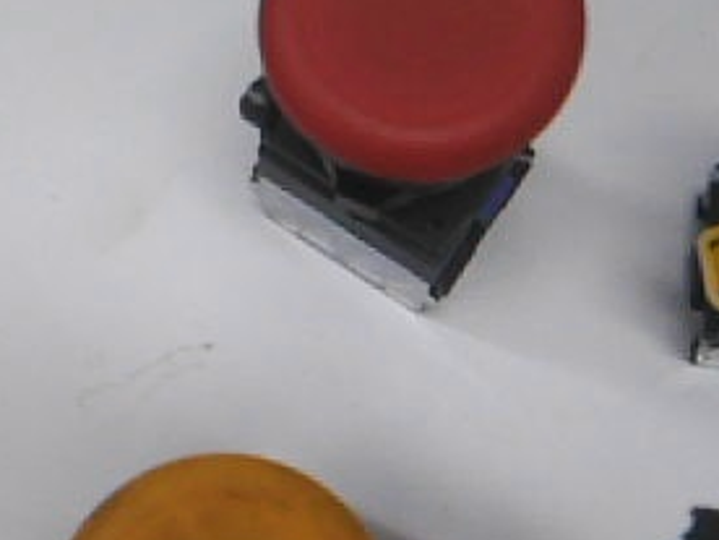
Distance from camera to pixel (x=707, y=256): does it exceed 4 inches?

Yes.

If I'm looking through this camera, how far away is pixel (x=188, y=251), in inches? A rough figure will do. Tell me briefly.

Along the camera's viewing axis, pixel (x=188, y=251) is 9 inches out.

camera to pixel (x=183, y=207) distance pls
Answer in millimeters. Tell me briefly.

The depth of pixel (x=183, y=207) is 221 millimeters.

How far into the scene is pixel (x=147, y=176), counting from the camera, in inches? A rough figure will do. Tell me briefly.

The depth of pixel (x=147, y=176) is 9 inches.

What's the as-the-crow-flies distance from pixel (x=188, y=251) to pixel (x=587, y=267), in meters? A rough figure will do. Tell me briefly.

Pixel (x=188, y=251) and pixel (x=587, y=267) sit about 0.07 meters from each other.

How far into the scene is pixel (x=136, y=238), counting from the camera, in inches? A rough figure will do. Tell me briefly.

In this image, the depth of pixel (x=136, y=238) is roughly 9 inches.

